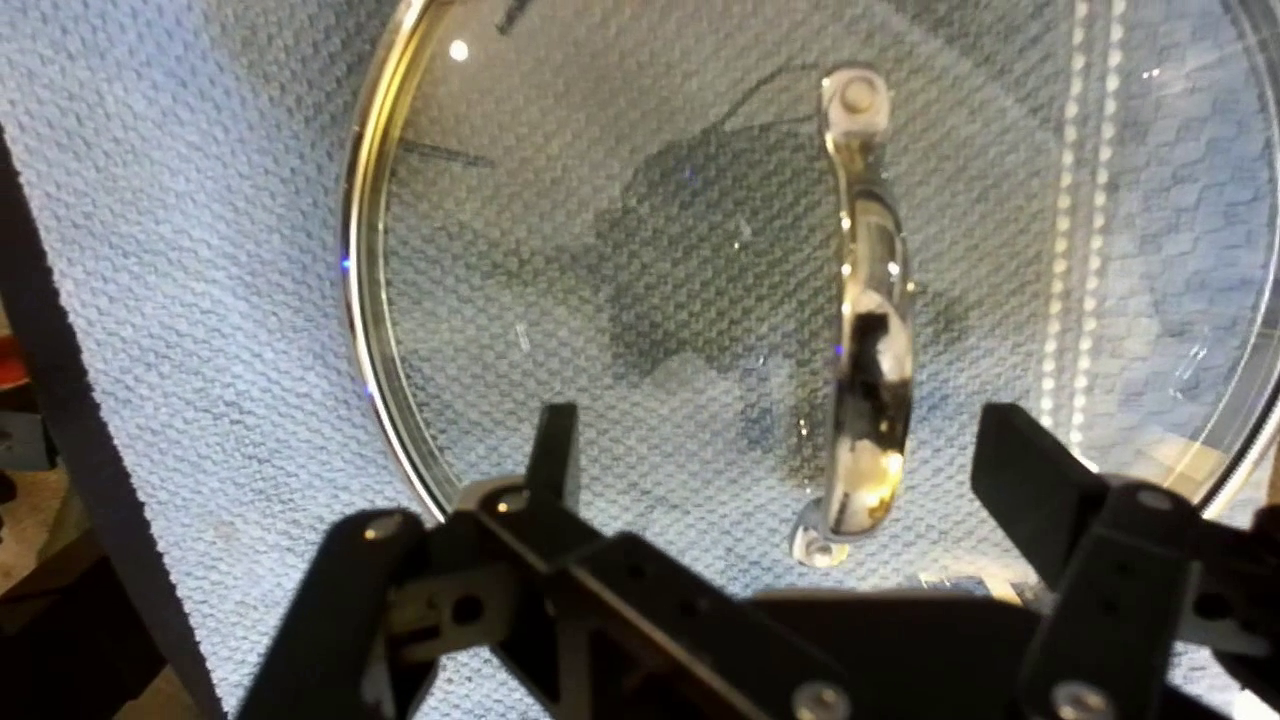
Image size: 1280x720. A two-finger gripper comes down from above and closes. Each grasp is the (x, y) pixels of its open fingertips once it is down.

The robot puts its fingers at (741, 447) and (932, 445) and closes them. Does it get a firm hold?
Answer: Yes

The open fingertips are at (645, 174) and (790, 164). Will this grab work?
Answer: No

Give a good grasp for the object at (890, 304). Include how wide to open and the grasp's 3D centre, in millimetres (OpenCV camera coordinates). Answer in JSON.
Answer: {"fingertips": [[766, 300], [932, 300]], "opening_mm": 37, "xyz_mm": [47, -14, 167]}

